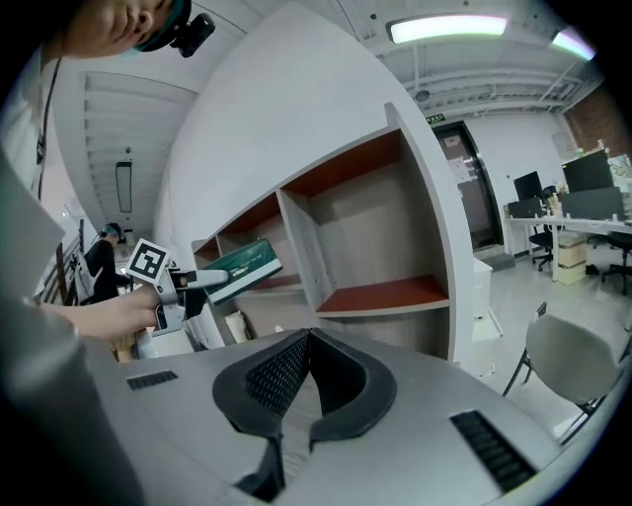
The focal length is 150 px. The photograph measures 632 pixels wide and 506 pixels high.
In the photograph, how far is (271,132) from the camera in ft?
1.40

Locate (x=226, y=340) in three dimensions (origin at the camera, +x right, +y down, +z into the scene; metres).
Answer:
(-0.460, 0.452, 0.637)

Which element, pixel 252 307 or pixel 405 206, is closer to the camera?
pixel 405 206

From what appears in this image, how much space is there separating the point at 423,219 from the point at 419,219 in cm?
1.4

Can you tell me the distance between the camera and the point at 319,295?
1.086 feet

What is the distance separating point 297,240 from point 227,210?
0.48 m

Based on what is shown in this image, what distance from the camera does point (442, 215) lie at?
6.57 inches

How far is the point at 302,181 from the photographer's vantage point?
29.3 cm

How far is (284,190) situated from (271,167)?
8.60 inches

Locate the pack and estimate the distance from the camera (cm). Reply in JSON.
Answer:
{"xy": [237, 269], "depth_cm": 27.5}

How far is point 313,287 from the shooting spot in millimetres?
321

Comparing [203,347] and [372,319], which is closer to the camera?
[372,319]

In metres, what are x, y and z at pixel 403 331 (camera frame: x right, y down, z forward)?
(0.235, 0.211, 0.339)

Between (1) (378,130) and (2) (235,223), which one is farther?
(2) (235,223)

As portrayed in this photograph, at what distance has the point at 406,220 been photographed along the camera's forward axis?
0.984 ft

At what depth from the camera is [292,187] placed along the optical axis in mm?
307

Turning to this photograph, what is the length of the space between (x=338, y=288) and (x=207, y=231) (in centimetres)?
75.3

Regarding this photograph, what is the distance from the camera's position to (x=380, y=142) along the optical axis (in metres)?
0.20
